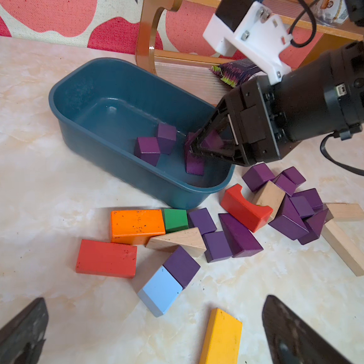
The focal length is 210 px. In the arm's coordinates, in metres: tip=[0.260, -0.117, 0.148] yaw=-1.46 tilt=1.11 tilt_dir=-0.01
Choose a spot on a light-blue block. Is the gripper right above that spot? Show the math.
Light-blue block: pixel (160, 293)
Going straight down, the gripper lands at: (119, 329)
Offset right in the image ~ 0.033 m
Offset up in the image ~ 0.026 m
Image right, in the arm's axes = (cos(yaw), sin(yaw)) = (cos(-1.46), sin(-1.46)) = (0.111, -0.994)
Image up, in the arm's axes = (-sin(yaw), cos(yaw)) = (0.994, 0.111)
Move = offset right * image right + offset up * image up = 0.033 * (0.111, -0.994) + 0.026 * (0.994, 0.111) = (0.030, -0.030) m
Target = tip + move = (0.260, -0.117) + (0.030, -0.030) = (0.290, -0.147) m
Distance to move = sqrt(0.030**2 + (-0.030)**2) = 0.042 m
Lined up (within 0.02 m)? 0.042 >= 0.02, so no
